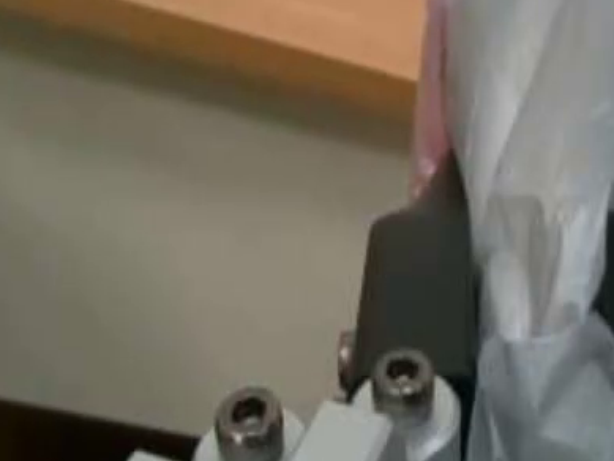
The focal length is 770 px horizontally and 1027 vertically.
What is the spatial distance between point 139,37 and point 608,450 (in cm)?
24.4

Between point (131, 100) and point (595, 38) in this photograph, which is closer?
point (595, 38)

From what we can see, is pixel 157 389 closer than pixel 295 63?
No

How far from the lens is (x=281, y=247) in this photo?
0.34 metres

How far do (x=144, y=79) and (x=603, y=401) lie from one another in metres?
0.26

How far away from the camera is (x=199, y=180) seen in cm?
33.6

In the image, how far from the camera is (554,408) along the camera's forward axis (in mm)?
93

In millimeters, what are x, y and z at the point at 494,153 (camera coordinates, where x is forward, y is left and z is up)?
(112, -28, 8)

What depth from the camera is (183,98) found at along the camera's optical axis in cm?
32.2

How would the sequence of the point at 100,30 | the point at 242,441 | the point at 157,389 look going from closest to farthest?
the point at 242,441
the point at 100,30
the point at 157,389

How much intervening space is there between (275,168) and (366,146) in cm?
3.9

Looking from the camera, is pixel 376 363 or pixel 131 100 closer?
pixel 376 363

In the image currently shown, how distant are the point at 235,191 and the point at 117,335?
0.250 feet

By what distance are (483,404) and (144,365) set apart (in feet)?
0.94

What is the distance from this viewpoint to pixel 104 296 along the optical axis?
35.8 cm

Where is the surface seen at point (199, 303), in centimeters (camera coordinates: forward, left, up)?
(35.6, 4.6, -2.4)

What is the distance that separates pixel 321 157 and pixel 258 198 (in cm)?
3.0

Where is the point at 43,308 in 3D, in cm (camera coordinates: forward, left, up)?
(36.2, 11.2, -2.5)

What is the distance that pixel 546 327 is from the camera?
0.321 feet

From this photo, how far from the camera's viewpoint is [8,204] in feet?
1.13

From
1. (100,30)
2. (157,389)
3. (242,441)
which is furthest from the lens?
(157,389)

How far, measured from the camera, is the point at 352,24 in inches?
13.53

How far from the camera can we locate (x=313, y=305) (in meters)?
0.35
